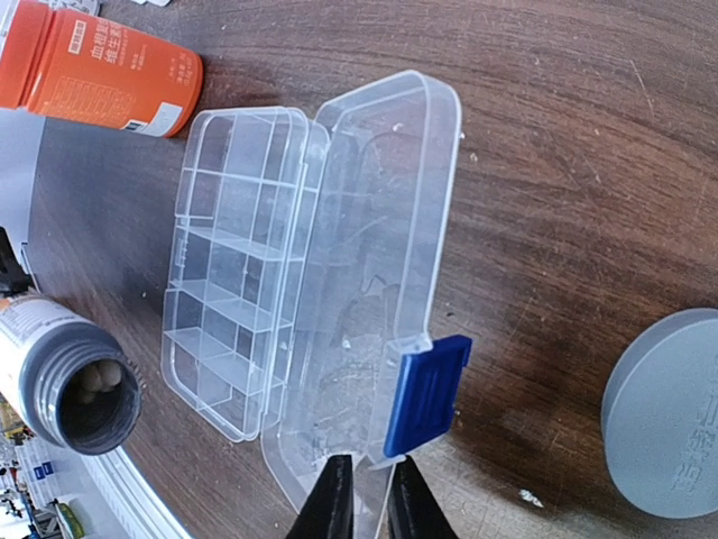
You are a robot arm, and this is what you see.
Find the depth of the desk at pixel (561, 168). Answer in metres. 0.091 metres
How far is the lid at pixel (381, 224) from where the picture was taken in metres? 0.108 metres
Work out how far the blue clasp at pixel (426, 376) is from the camera's viewpoint. Answer in metres. 0.070 metres
